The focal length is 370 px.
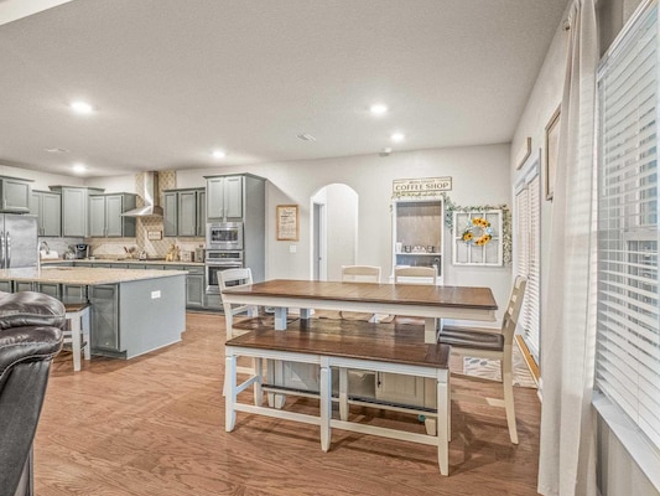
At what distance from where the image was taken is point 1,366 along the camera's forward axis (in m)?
1.18

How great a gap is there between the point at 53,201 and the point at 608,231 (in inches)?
340

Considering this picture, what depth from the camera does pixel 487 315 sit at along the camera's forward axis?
2065mm

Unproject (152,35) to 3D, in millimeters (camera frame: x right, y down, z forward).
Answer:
(-1159, -1396, 2463)

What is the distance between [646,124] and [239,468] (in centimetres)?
244

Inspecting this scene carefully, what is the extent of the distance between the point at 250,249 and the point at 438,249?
119 inches

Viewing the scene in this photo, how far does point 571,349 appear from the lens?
59.0 inches

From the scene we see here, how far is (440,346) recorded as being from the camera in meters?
2.23

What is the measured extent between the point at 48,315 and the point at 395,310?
1.66 m

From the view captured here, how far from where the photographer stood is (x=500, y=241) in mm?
5088

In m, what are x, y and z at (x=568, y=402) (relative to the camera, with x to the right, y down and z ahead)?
(0.98, 0.63, 1.49)

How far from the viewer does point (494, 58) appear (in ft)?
8.94

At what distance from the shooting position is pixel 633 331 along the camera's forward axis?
135 cm

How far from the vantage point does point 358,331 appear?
258 cm

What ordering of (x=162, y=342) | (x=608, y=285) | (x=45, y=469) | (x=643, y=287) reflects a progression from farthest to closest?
1. (x=162, y=342)
2. (x=45, y=469)
3. (x=608, y=285)
4. (x=643, y=287)

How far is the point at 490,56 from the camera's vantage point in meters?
2.69

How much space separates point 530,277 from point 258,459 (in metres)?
3.15

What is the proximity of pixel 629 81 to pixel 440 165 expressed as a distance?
413 centimetres

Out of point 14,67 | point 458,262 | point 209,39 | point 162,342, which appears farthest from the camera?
point 458,262

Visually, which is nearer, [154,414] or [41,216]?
[154,414]

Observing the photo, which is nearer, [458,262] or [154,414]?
[154,414]

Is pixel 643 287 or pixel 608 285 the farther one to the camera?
pixel 608 285

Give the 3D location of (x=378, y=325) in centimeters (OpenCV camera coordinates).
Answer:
(36, 57, 274)
